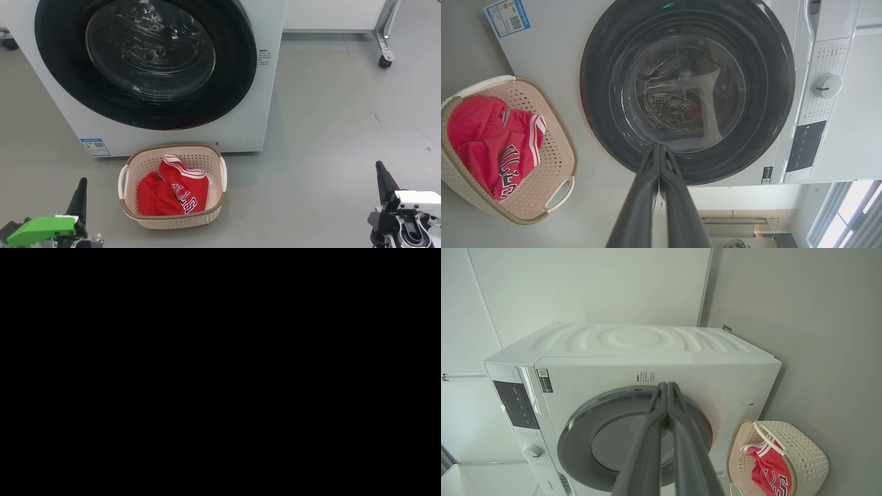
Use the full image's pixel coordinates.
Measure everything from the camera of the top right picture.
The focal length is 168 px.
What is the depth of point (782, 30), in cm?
29.2
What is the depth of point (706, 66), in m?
0.385
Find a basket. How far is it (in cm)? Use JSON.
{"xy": [558, 151], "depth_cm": 44.4}
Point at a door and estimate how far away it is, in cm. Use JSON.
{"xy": [771, 85], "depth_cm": 33.6}
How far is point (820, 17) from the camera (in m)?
0.295
